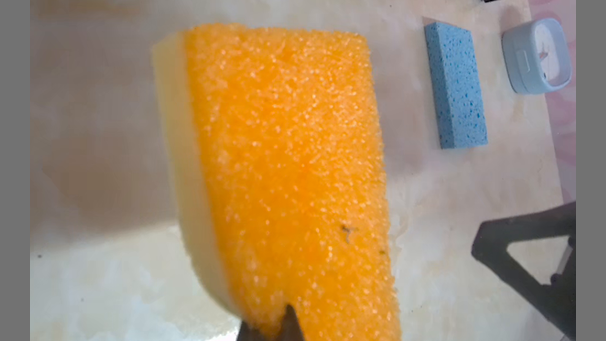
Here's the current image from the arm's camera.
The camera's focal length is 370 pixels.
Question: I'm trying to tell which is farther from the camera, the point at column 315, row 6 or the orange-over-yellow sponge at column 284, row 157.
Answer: The point at column 315, row 6

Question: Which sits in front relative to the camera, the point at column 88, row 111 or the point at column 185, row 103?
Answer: The point at column 185, row 103

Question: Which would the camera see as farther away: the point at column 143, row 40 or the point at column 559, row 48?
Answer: The point at column 559, row 48

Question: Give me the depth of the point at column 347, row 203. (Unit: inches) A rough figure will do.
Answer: ~4 inches

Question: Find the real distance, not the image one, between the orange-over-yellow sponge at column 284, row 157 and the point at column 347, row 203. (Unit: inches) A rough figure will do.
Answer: ~1 inch

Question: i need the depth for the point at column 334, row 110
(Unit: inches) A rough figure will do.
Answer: ~4 inches

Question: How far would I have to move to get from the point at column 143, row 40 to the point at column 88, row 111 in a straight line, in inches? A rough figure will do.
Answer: ~2 inches

